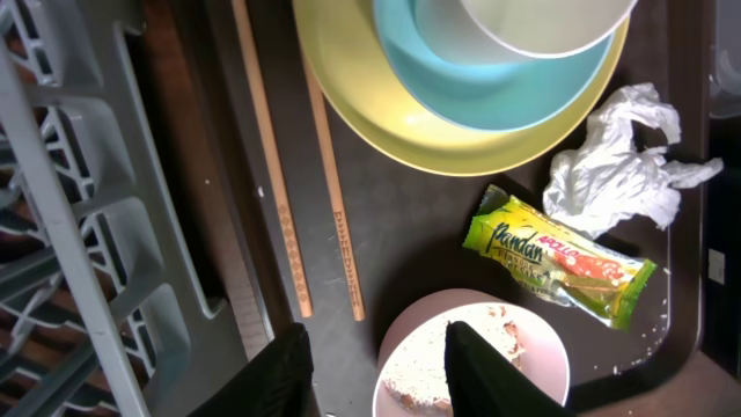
Would you say the light blue bowl at column 503, row 97 or the cup is closer to the gripper's fingertips?
A) the light blue bowl
B) the cup
=> B)
Determine whether the yellow plate at column 441, row 148 is down or up from the cup in the image.
A) up
B) down
=> B)
Should the gripper move to the right or to the left in order to pull away from the yellow plate at column 441, row 148?
A) left
B) right
=> A)
Picture the gripper moving 30 cm forward the way it points: would its fingertips end up short of the yellow plate at column 441, row 148?
A) Yes
B) No
=> B)
